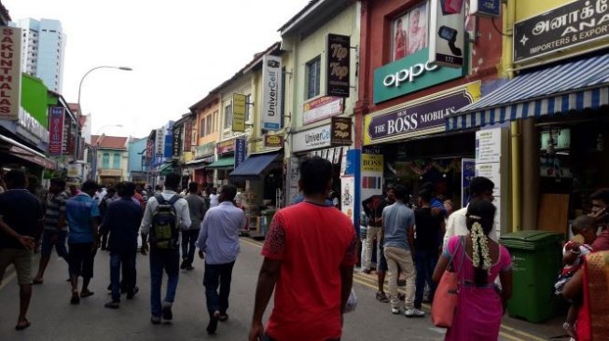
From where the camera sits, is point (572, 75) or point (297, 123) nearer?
point (572, 75)

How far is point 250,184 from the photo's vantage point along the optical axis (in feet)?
67.5

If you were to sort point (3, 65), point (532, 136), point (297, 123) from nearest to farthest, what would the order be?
point (532, 136) → point (3, 65) → point (297, 123)

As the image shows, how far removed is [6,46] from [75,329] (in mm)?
11063

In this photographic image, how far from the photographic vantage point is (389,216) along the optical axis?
7.22 meters

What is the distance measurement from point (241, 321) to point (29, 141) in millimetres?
19004

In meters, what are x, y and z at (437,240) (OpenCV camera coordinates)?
(1.94, 1.02, 7.25)

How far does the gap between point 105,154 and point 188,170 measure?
4607 centimetres

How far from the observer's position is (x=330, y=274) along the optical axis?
2891 millimetres

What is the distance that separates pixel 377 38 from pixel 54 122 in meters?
22.0

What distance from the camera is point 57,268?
9.94 m

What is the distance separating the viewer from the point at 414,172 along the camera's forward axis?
1184 centimetres

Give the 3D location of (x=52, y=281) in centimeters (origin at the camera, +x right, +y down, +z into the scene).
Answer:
(-434, 192, 859)

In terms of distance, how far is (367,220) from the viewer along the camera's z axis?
10.5m

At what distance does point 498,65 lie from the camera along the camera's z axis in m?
8.80

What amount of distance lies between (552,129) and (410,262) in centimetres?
334

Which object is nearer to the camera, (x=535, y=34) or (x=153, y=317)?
(x=153, y=317)

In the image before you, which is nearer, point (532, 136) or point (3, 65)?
point (532, 136)

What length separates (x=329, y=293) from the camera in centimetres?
288

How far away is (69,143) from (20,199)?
32.8 m

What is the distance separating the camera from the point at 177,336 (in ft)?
18.4

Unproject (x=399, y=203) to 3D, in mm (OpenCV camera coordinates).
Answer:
(1378, 480, 7223)

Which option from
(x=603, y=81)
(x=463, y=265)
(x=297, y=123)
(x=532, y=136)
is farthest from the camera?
(x=297, y=123)
